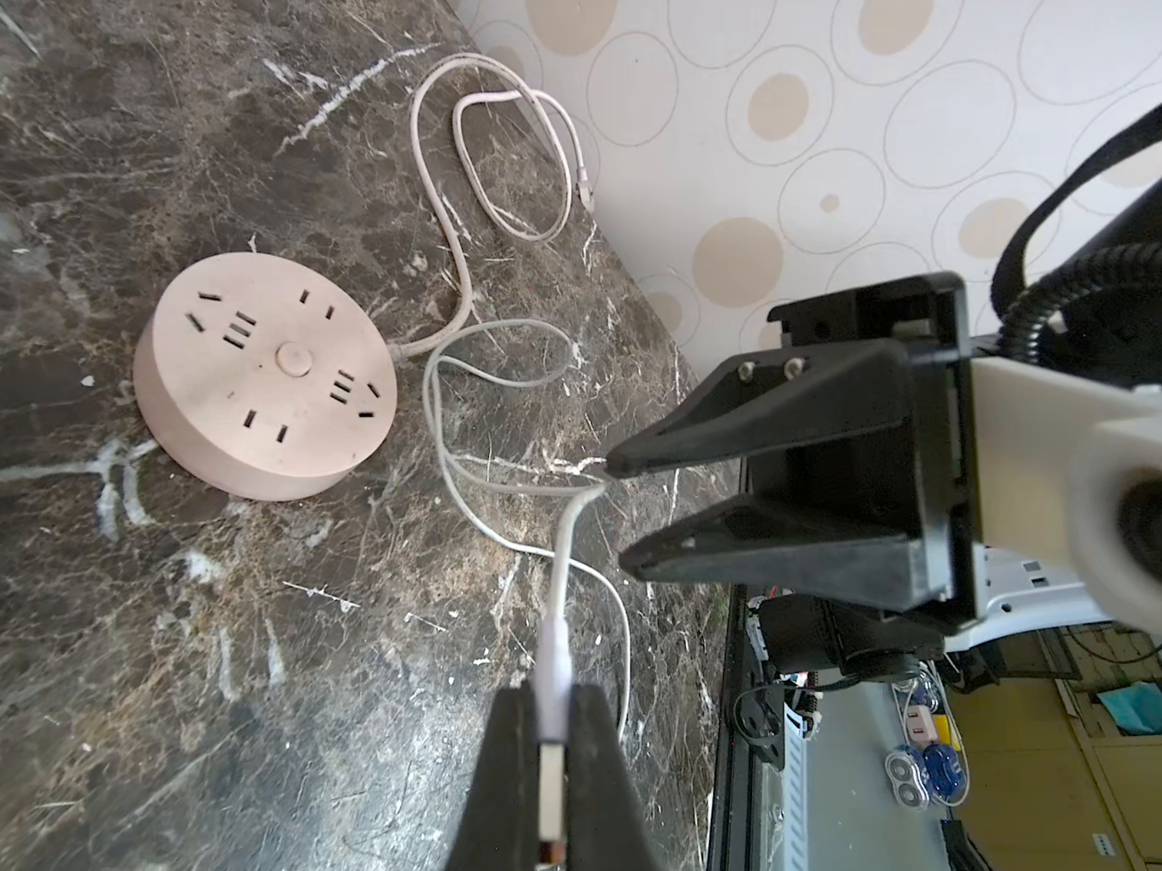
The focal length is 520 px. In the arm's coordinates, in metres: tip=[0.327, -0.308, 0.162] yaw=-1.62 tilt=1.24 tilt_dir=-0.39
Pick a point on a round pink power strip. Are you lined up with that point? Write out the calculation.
Round pink power strip: pixel (263, 367)
Spot straight below the gripper: (252, 762)
Error right in the picture ~ -0.047 m (measured parallel to the ground, though from here the point appears right of the landing spot)
Error up in the picture ~ 0.125 m
Picture right, in the arm's axes = (cos(yaw), sin(yaw)) = (cos(-1.62), sin(-1.62)) = (-0.049, -0.999)
Picture up, in the arm's axes = (-sin(yaw), cos(yaw)) = (0.999, -0.049)
Move = error right * picture right + error up * picture up = -0.047 * (-0.049, -0.999) + 0.125 * (0.999, -0.049) = (0.127, 0.041) m
New position = tip + move = (0.327, -0.308) + (0.127, 0.041) = (0.454, -0.267) m
Distance to move = sqrt(0.127**2 + 0.041**2) = 0.133 m
Lined up (within 0.02 m)? 0.133 >= 0.02, so no
